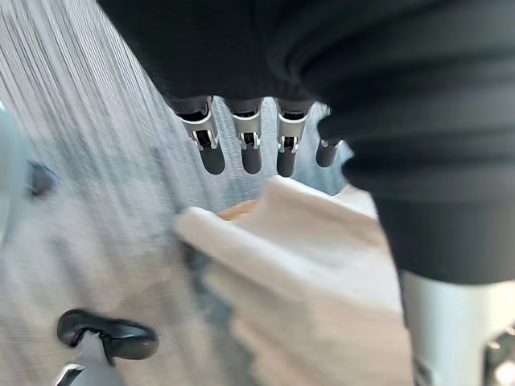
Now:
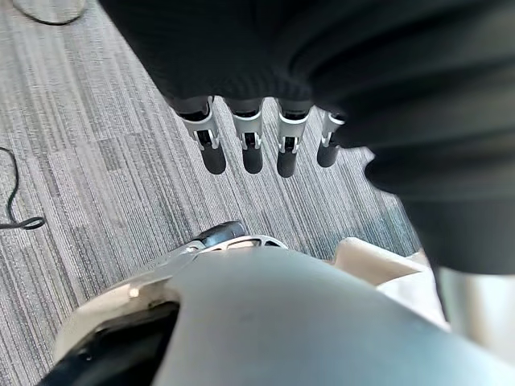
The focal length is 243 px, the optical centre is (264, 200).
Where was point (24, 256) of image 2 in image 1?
out of view
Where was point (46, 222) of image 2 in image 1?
out of view
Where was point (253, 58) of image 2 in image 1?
on the gripper
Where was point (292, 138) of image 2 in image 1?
on the gripper
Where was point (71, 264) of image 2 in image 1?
out of view
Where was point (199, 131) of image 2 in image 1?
on the gripper
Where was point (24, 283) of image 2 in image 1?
out of view
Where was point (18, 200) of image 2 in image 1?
out of view
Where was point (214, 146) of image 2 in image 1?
on the gripper
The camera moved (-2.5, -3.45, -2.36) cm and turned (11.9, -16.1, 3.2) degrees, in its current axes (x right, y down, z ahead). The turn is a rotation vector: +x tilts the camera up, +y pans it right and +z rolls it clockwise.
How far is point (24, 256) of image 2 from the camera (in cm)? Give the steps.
Same point in image 1: out of view, so can't triangulate
Depth by eye ≈ 50.8 cm
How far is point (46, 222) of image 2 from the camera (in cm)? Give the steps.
Same point in image 1: out of view, so can't triangulate
Depth by eye ≈ 52.3 cm
